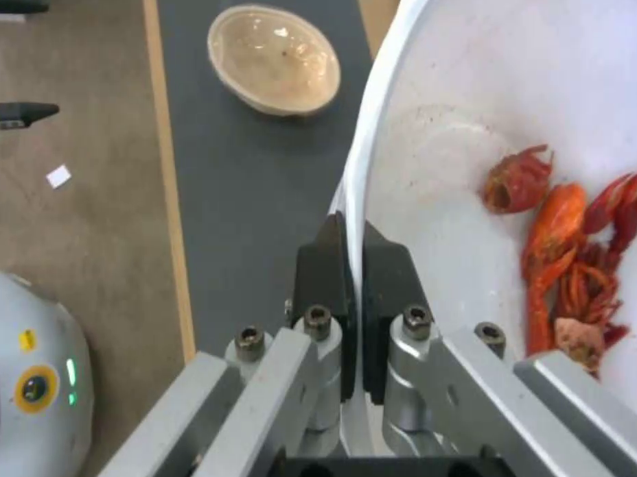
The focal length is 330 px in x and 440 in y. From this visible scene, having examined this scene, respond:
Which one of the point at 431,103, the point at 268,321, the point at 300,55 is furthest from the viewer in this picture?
the point at 300,55

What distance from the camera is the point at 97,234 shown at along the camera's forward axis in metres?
1.164

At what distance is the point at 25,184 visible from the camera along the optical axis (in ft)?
3.716

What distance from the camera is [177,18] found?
580mm

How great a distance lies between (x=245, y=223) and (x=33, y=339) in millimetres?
717

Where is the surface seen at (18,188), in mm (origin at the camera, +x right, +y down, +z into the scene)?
(-1016, -127, 1124)

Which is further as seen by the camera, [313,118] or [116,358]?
[116,358]

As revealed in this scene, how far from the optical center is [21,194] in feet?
3.679

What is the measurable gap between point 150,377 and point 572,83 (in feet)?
4.057

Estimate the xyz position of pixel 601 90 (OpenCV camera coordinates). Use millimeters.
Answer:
(164, -64, 191)

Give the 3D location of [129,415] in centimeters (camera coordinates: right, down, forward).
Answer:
(-61.4, 43.2, 107.5)

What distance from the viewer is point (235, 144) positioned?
1.824 feet

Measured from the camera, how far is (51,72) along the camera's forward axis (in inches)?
48.86

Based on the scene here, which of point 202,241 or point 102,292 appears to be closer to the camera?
point 202,241

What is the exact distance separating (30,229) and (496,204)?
1399 millimetres

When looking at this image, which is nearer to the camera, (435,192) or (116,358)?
(435,192)

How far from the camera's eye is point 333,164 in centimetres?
60.3

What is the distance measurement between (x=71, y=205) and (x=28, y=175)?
0.155m

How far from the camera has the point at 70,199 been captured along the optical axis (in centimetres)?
116.2

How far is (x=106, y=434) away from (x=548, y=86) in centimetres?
129.1

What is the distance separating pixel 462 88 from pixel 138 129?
1367 mm

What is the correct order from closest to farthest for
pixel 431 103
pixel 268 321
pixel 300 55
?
pixel 431 103 → pixel 268 321 → pixel 300 55

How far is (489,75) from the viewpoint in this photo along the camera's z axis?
0.614ft
